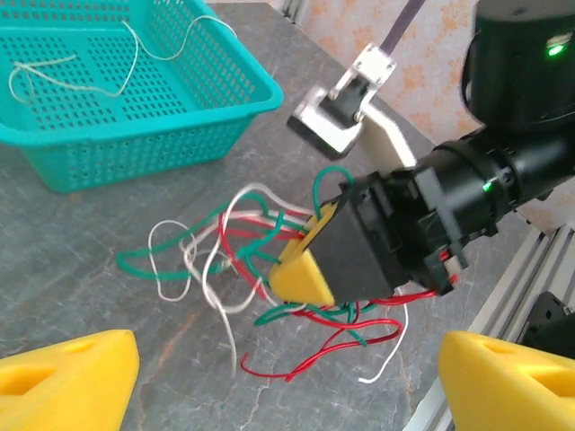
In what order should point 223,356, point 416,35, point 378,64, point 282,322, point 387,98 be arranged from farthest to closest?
point 387,98
point 416,35
point 282,322
point 223,356
point 378,64

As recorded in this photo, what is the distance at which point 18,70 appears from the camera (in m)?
0.404

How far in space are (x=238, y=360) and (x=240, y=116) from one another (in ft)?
0.716

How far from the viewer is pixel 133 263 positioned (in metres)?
0.319

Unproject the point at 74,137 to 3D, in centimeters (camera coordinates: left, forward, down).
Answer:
(14.9, 25.0, -5.6)

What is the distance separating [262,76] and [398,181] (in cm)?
24.7

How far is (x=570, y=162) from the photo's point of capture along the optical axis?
203 millimetres

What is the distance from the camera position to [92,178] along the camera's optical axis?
1.082ft

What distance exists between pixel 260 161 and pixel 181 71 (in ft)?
0.558

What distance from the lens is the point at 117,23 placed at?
51.3 cm

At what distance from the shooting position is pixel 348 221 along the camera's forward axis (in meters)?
0.194

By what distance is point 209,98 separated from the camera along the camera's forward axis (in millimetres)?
446

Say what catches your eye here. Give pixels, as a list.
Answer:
- teal basket (134, 144)

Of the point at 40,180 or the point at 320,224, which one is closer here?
the point at 320,224

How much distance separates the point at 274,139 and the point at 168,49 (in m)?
0.196

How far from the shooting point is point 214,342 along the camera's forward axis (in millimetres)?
301

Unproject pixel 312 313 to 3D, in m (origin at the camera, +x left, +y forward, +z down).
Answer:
(-0.018, 0.223, 0.062)

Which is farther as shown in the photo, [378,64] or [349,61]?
[349,61]
